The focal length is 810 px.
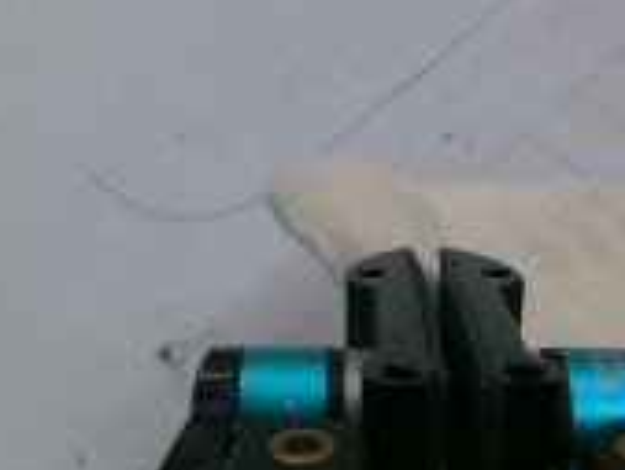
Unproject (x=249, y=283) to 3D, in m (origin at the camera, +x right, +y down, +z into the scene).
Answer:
(-0.014, 0.011, 0.179)

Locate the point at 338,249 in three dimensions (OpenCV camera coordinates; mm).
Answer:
(5, 3, 156)

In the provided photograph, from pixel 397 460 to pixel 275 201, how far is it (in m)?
0.098

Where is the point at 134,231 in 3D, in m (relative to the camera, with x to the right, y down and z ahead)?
(-0.041, -0.001, 0.188)

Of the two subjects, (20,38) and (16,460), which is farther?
(20,38)

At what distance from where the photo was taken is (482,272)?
0.325 ft

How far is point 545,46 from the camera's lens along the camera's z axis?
0.213 m

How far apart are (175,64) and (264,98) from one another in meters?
0.027

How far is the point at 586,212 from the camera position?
171 mm

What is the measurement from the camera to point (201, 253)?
184 millimetres

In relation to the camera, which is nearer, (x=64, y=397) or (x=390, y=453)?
(x=390, y=453)

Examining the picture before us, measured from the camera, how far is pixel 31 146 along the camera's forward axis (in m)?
0.204

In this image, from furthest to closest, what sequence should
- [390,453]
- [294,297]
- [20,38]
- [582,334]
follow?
[20,38]
[294,297]
[582,334]
[390,453]

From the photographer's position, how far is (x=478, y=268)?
100 mm

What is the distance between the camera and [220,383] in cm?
8.4

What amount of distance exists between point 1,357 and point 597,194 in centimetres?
13.3

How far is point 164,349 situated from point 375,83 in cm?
8.8

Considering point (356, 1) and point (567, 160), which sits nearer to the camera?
point (567, 160)

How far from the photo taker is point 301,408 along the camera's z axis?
3.23 inches

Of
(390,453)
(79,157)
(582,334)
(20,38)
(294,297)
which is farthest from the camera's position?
(20,38)

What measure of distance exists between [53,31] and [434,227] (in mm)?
125

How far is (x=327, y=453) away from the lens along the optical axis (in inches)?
2.73

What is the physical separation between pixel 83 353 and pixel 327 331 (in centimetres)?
5.2
